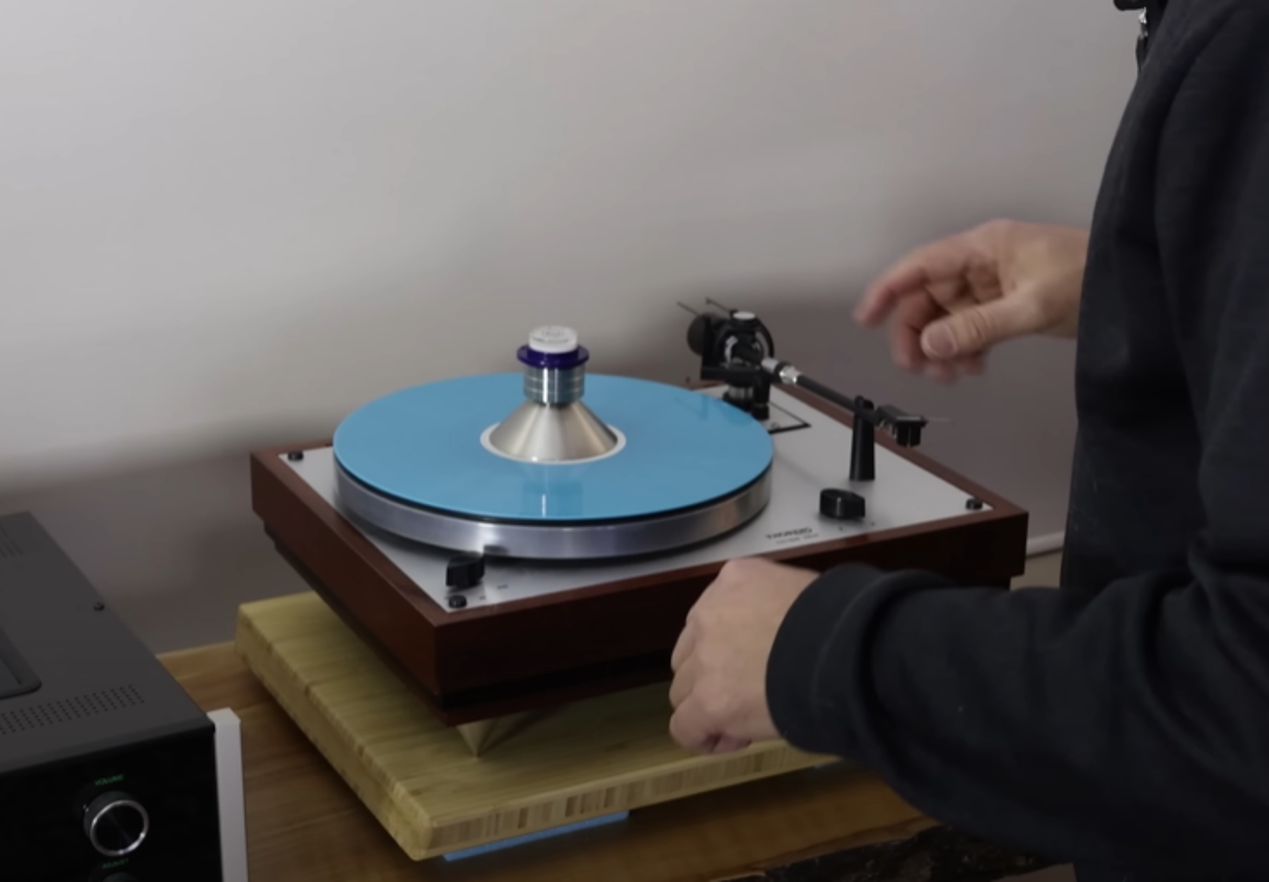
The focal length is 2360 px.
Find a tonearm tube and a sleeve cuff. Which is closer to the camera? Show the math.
Tonearm tube: pixel (760, 368), depth ≈ 178.9 cm
Sleeve cuff: pixel (808, 659), depth ≈ 125.6 cm
Comparison: 125.6 < 178.9
Answer: sleeve cuff
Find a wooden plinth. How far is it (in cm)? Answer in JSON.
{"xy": [579, 617], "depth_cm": 150.5}
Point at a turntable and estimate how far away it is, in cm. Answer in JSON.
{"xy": [600, 512], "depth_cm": 153.4}
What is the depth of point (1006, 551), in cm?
165.2
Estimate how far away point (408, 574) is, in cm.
151.8
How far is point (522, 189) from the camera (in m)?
1.933
